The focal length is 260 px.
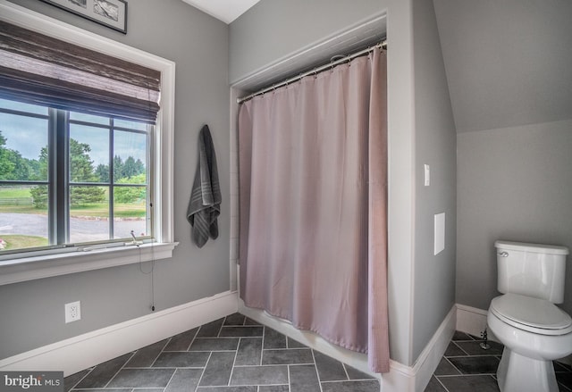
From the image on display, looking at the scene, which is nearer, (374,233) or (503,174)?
(374,233)

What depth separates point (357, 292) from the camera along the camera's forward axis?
1558 mm

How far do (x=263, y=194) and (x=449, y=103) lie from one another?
1.57m

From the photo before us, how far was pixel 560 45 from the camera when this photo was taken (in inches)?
58.6

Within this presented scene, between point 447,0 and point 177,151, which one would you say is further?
point 177,151

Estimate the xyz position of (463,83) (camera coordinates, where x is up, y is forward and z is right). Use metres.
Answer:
(0.80, 1.85, 1.26)

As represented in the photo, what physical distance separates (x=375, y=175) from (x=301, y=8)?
1.27 metres

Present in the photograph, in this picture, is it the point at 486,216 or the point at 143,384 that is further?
the point at 486,216

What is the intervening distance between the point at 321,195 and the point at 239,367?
1.23 metres

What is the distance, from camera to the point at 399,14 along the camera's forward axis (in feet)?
4.43

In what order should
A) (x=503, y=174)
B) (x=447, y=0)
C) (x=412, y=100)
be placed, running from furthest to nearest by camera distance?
1. (x=503, y=174)
2. (x=447, y=0)
3. (x=412, y=100)

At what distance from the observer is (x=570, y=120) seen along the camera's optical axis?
1.72 metres

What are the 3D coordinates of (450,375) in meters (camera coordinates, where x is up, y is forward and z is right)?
(-1.10, 1.59, 1.00)

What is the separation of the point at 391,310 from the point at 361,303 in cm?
19

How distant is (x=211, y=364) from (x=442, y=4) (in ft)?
8.87

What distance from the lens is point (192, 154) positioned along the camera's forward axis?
2.15m

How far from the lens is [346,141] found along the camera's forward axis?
161 centimetres

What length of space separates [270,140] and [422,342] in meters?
1.69

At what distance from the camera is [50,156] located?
5.35 ft

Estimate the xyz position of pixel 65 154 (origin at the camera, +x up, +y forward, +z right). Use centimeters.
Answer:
(26, 168, -142)

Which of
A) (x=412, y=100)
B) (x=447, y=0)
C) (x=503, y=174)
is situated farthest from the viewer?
(x=503, y=174)

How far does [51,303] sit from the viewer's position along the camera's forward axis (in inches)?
61.2

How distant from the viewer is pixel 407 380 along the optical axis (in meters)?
1.36
